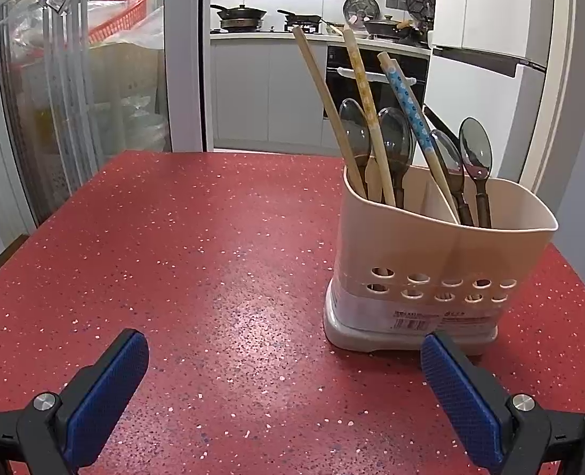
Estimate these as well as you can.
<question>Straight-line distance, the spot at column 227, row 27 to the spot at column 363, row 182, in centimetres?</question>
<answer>215.6cm</answer>
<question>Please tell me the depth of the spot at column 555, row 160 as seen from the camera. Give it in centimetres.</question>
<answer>41.8cm</answer>
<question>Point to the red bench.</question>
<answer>column 201, row 257</answer>
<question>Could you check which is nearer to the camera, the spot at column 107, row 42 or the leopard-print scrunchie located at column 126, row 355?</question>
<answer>No leopard-print scrunchie in this image</answer>
